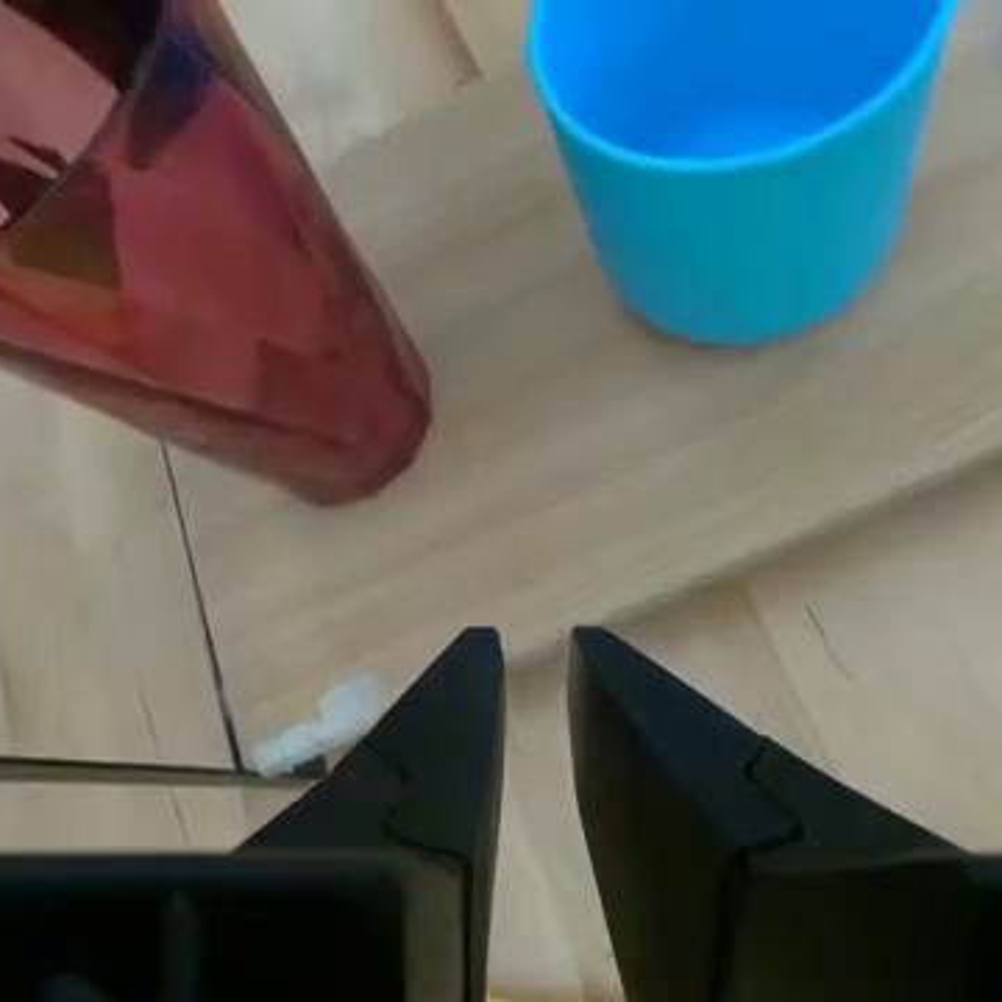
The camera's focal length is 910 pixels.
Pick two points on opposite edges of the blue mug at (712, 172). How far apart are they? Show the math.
True span ≈ 7.8 cm
Endpoints: (569, 172), (911, 172)
Span in pixels = 911 - 569 = 342 px
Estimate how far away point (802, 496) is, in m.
0.244
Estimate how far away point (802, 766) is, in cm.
7.2
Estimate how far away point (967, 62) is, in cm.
26.8
